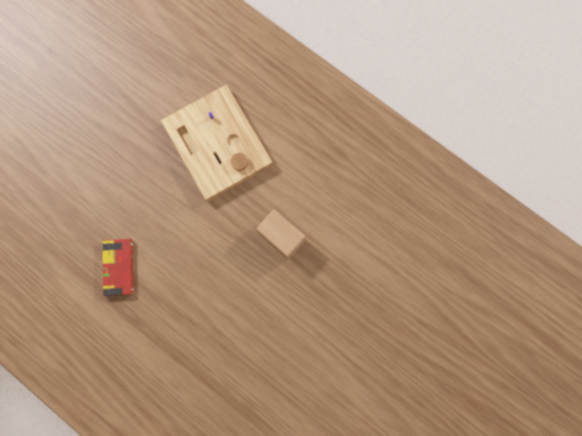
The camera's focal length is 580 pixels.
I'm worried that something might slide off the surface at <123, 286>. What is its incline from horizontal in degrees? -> 0 degrees
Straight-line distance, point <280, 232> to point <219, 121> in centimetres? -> 16 centimeters
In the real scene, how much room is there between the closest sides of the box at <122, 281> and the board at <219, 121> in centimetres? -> 10 centimeters
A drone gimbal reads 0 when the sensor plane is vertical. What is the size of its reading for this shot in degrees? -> 80 degrees
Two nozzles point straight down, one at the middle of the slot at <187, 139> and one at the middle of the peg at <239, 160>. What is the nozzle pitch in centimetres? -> 7 centimeters
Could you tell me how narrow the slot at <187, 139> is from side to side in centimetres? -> 1 centimeter
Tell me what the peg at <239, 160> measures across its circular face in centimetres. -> 2 centimeters
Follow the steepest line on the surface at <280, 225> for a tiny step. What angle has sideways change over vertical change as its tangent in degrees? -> 90 degrees
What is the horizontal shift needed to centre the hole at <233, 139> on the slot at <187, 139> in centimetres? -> 5 centimeters
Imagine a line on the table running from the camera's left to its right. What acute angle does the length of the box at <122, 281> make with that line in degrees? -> 86 degrees
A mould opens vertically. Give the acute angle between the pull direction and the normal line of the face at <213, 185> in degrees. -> 0 degrees
